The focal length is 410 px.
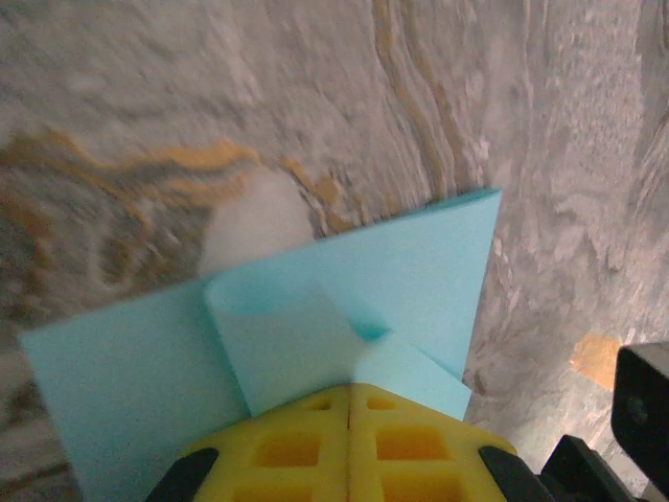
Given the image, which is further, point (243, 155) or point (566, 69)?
point (566, 69)

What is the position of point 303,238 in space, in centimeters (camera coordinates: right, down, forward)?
(-0.6, -0.2, 6.9)

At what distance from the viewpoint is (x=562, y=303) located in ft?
0.578

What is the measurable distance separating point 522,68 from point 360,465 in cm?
8.9

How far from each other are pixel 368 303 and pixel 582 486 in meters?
0.145

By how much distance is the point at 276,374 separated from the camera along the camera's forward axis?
77 mm

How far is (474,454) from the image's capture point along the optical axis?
0.061 m

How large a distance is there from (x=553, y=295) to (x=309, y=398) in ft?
0.406

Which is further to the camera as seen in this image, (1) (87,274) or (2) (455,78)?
(2) (455,78)

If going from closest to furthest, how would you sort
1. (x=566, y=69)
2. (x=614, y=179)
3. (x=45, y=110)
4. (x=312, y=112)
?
(x=45, y=110) < (x=312, y=112) < (x=566, y=69) < (x=614, y=179)

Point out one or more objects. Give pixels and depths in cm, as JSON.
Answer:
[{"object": "paper", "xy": [418, 272], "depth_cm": 9.8}]

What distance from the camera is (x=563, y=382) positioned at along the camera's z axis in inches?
9.07

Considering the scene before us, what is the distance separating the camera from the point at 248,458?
0.203 feet

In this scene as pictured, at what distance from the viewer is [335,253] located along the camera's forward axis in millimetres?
77

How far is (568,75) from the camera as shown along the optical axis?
108 mm

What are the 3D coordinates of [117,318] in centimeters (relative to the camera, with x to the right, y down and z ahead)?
(-2.9, 0.9, 5.3)

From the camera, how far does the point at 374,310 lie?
0.299ft
